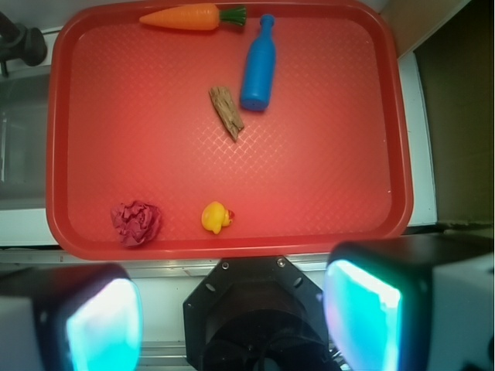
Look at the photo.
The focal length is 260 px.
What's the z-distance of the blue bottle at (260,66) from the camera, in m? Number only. 0.255
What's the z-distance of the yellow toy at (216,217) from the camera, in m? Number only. 0.251
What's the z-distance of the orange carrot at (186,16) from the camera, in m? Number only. 0.263
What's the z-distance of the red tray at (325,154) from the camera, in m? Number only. 0.273
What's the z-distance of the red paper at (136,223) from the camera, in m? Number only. 0.236
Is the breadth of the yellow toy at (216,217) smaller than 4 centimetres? yes
